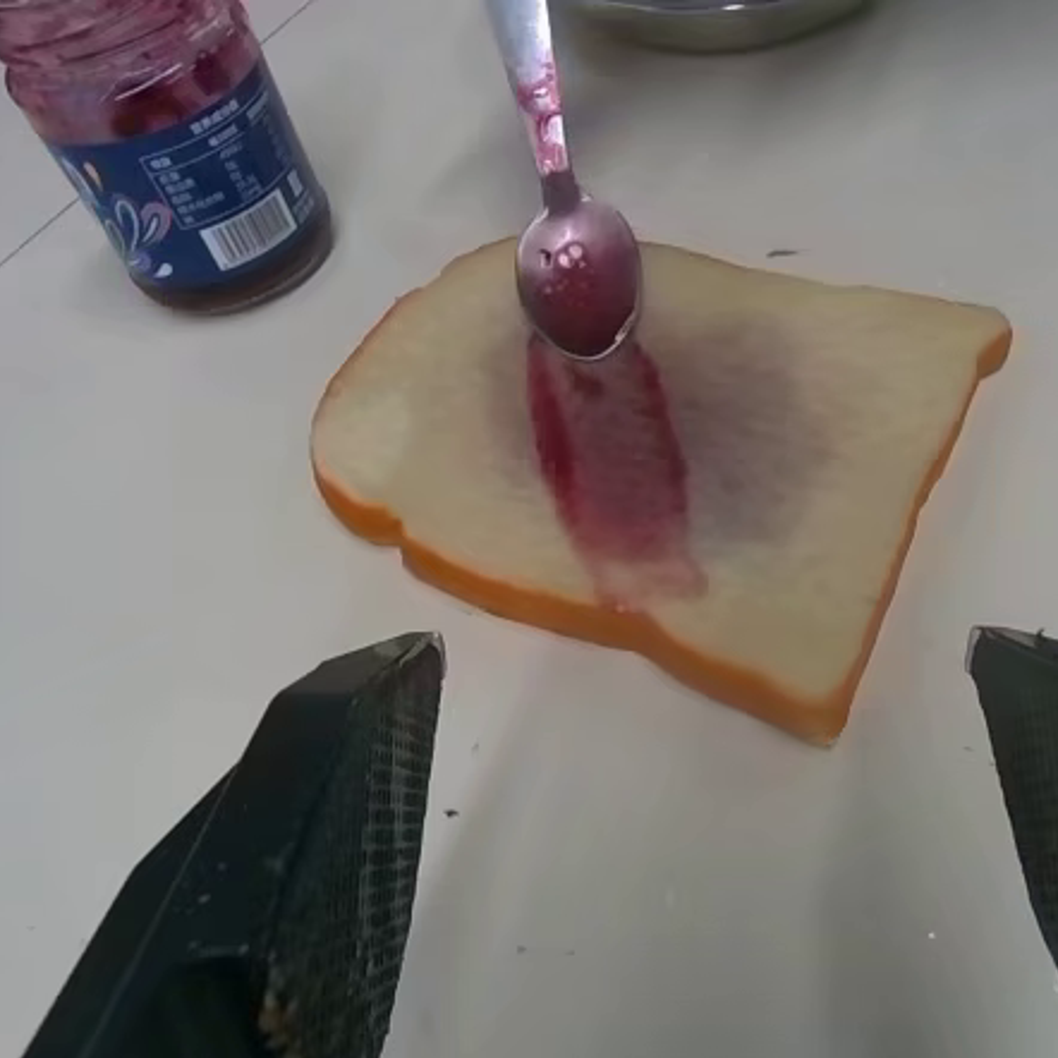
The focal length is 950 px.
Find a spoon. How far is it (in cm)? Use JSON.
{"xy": [575, 257], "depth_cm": 19.7}
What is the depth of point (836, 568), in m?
0.170
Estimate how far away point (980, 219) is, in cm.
23.6
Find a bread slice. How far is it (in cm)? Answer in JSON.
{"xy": [697, 503], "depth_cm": 18.2}
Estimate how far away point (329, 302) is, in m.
0.252
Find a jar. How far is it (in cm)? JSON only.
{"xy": [149, 96], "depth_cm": 20.6}
